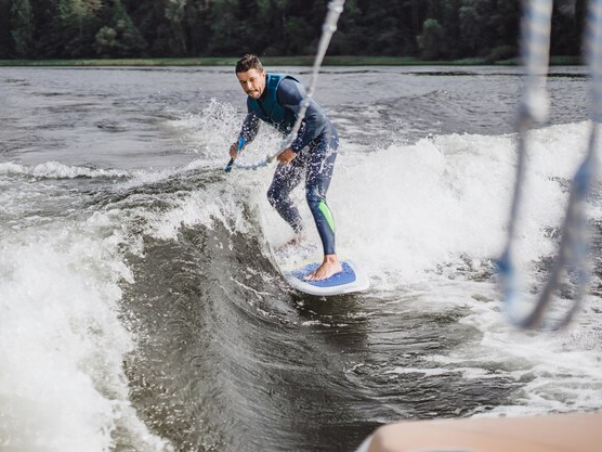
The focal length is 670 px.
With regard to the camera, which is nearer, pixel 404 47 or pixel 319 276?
pixel 319 276

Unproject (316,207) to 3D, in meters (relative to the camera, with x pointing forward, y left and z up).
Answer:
(6.54, -0.15, 0.18)

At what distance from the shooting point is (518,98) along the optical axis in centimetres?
2737

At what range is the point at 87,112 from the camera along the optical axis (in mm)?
21957

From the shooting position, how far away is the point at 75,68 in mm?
64533

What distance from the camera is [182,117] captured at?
20610 mm

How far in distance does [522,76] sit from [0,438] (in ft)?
9.35

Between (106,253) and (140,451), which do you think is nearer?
(140,451)

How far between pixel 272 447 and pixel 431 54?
6301 centimetres

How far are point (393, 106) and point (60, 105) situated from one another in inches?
472

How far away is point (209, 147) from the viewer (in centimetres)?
1365

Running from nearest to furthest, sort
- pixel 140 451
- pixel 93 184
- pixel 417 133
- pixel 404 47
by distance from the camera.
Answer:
pixel 140 451, pixel 93 184, pixel 417 133, pixel 404 47

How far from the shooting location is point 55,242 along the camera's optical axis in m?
5.22

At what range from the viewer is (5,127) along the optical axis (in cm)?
1715

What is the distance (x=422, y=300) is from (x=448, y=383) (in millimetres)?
1711

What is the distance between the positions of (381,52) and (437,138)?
63740 mm

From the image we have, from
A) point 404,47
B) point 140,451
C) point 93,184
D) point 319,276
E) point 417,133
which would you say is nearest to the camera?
point 140,451

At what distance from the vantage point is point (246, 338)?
5038mm

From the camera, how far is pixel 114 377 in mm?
3815

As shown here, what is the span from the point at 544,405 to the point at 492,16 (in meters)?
55.1

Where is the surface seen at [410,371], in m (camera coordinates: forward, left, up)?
(4.55, -0.75, -0.99)

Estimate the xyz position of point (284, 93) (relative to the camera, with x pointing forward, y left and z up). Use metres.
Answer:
(6.23, 0.16, 1.23)

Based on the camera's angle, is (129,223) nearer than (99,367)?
No
